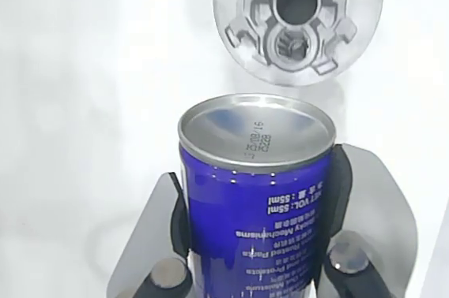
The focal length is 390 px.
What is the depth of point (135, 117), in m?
0.211
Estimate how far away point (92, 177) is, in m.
0.226
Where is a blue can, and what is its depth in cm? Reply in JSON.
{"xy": [254, 154], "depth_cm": 9.4}
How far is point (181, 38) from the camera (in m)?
0.195
